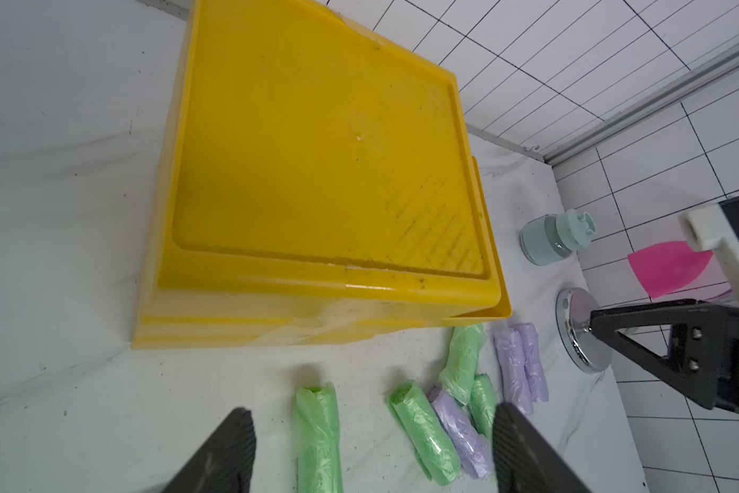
**Question:** Check whether the purple roll at (472, 447) sits less than 70 centimetres away from the jaw tips.
**Answer:** yes

**Question:** What side-to-side motion aligns the claw with the green roll at (317, 423)? Round it. Say it as you would aloud.
**Answer:** left: four centimetres

**Question:** Would a 20 centimetres advance of the TCP along its approach vector fall short of the green roll at (317, 423)?
**Answer:** no

**Question:** For the green roll at (317, 423), give the up-or-down offset from the gripper's boresight in the wrist image. Round it. Say it as you would aloud.
**Answer:** down: twenty-two centimetres

